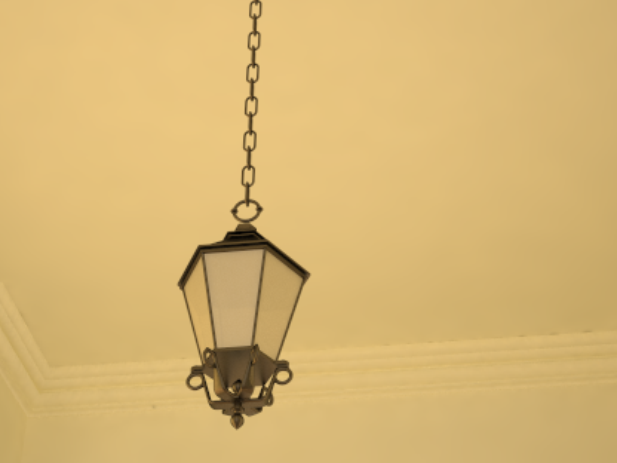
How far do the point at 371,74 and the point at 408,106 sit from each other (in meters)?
0.29

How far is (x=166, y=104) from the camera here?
22.8ft

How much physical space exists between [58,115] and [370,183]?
174 cm

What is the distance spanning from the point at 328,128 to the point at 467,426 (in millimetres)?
2445

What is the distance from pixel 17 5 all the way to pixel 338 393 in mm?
3493

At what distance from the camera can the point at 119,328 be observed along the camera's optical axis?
856 centimetres

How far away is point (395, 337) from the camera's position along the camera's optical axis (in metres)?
8.61

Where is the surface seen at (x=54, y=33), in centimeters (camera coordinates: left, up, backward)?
(125, 95, -658)

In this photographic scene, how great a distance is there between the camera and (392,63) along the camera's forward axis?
265 inches

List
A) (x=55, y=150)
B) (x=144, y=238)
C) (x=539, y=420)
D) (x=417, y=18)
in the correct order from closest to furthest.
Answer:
(x=417, y=18)
(x=55, y=150)
(x=144, y=238)
(x=539, y=420)

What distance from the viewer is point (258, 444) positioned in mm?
8567

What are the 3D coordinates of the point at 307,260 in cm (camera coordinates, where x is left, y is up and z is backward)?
(1, -18, -797)

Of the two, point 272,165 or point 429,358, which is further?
point 429,358

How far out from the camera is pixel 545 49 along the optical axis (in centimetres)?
665

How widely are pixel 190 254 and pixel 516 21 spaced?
248cm

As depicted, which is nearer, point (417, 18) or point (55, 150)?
point (417, 18)

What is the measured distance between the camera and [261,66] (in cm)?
674

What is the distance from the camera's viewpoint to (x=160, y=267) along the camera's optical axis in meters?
8.04

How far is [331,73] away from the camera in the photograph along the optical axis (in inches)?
267

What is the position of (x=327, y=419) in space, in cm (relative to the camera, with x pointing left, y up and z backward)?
(-13, -125, -862)

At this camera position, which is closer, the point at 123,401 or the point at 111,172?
the point at 111,172

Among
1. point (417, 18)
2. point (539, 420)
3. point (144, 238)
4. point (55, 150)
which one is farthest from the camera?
point (539, 420)

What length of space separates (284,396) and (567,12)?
3381mm
